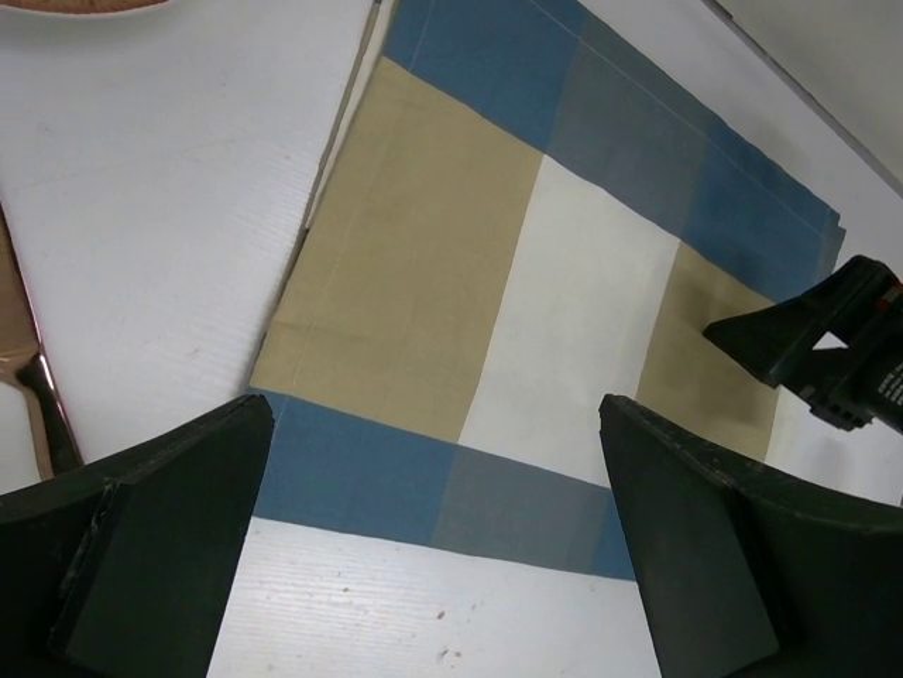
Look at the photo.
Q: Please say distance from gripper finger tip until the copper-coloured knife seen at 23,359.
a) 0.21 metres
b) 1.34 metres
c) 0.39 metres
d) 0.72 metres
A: a)
